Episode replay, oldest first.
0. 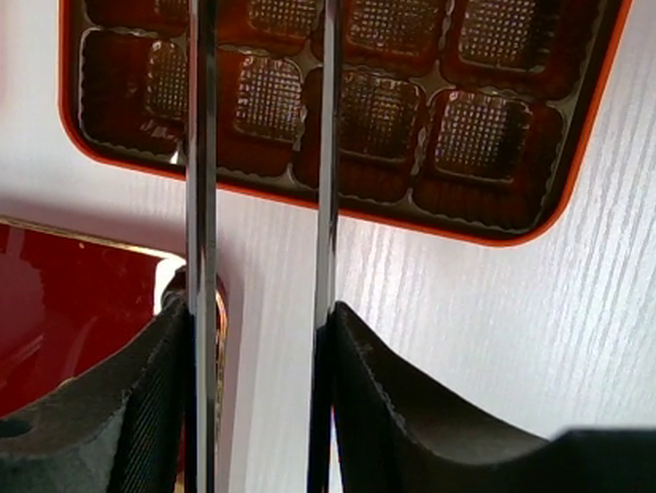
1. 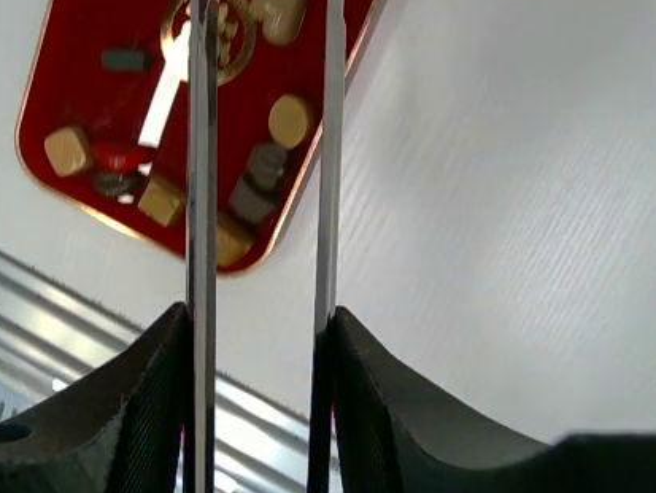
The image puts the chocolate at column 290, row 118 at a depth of 12.5 inches.
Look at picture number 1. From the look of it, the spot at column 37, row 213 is 15.0 inches from the camera.
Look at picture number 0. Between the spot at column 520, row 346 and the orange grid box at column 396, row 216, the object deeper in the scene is the spot at column 520, row 346.
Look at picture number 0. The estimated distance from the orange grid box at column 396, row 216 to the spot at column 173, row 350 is 4.5 inches.
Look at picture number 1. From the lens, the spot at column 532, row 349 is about 13.6 inches away.
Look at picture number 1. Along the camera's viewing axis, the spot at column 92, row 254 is 15.0 inches out.
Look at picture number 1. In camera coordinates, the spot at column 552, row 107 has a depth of 12.3 inches.
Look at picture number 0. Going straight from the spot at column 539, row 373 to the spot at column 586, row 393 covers 0.8 inches.
